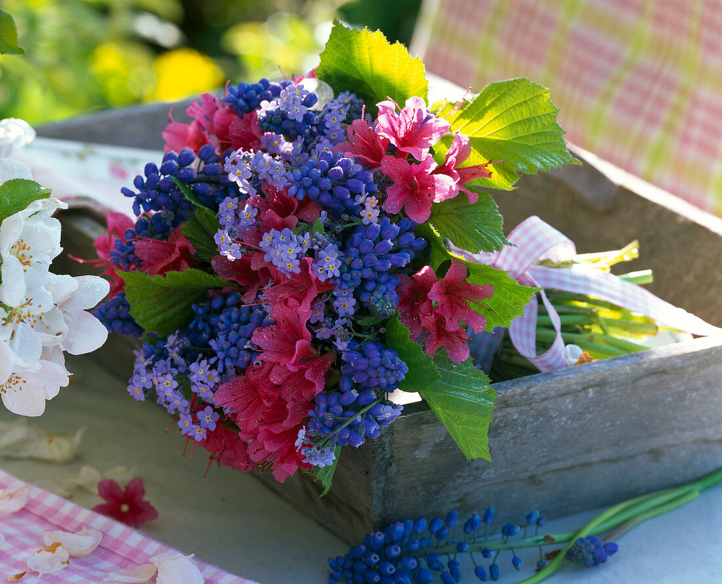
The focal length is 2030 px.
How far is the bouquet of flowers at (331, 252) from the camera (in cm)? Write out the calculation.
Edge pixels: (94, 308), (524, 306)
Physical size ≈ 20.2 cm
Size in the image = √((524 − 94)² + (308 − 306)²) = 430 px
Depth = focal length × physical size / size in the image = 2030 × 20.2 / 430 = 95.4 cm
